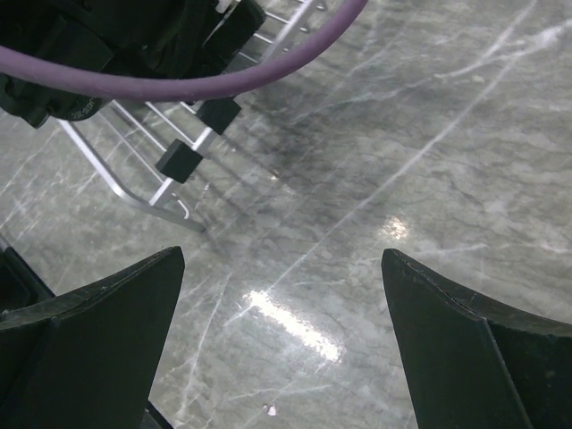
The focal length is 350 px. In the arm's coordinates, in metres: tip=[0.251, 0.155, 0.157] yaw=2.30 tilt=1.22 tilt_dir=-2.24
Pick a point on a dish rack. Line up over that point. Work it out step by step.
Dish rack: pixel (297, 24)
Spot straight below the gripper: (368, 286)
Error right in the picture ~ -0.027 m
Error up in the picture ~ 0.207 m
Picture right, in the arm's axes = (cos(yaw), sin(yaw)) = (cos(2.30), sin(2.30)) = (-0.666, 0.746)
Picture up, in the arm's axes = (-sin(yaw), cos(yaw)) = (-0.746, -0.666)
Move = error right * picture right + error up * picture up = -0.027 * (-0.666, 0.746) + 0.207 * (-0.746, -0.666) = (-0.136, -0.158) m
Goal = tip + move = (0.251, 0.155) + (-0.136, -0.158) = (0.115, -0.003) m
Length of the move = sqrt((-0.136)**2 + (-0.158)**2) = 0.208 m
Lined up to begin with (within 0.02 m)? 0.208 >= 0.02, so no
